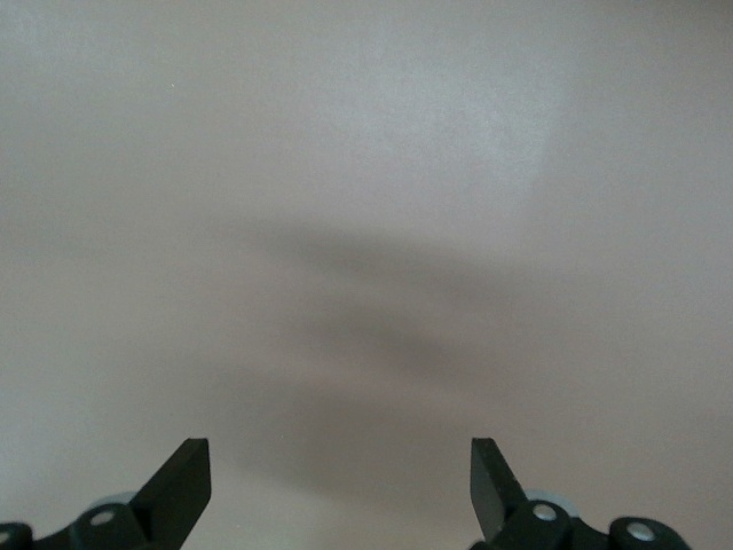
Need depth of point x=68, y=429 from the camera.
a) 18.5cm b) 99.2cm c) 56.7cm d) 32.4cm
c) 56.7cm
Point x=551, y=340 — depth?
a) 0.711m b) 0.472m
b) 0.472m
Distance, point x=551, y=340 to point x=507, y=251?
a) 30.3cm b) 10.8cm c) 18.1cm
b) 10.8cm
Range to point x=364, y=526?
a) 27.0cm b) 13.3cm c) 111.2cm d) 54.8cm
d) 54.8cm
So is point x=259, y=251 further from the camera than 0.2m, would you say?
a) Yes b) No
a) Yes
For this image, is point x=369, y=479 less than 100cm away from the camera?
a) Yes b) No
a) Yes
